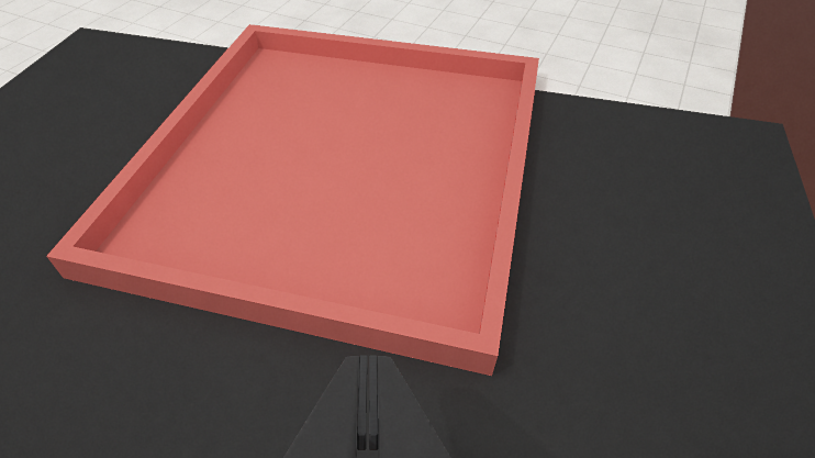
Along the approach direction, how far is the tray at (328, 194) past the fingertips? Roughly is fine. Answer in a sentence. In the gripper's forward direction, the gap from the tips to the tray measures 13 centimetres.
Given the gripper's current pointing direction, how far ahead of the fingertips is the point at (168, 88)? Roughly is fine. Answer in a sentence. Along where the gripper points, the separation between its tips and the point at (168, 88) is 22 centimetres.
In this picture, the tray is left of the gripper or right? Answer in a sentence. Relative to the gripper, the tray is on the left.
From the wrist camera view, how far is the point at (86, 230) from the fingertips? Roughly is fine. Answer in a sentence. Distance from the claw tips to the point at (86, 230) is estimated at 16 centimetres.
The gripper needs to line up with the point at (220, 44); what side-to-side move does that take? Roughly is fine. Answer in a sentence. To line the gripper up with the point at (220, 44), it needs to move 11 centimetres to the left.
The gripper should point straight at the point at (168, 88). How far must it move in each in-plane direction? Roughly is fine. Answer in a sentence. Centering the claw on the point at (168, 88) means moving it 13 centimetres to the left and 8 centimetres up.
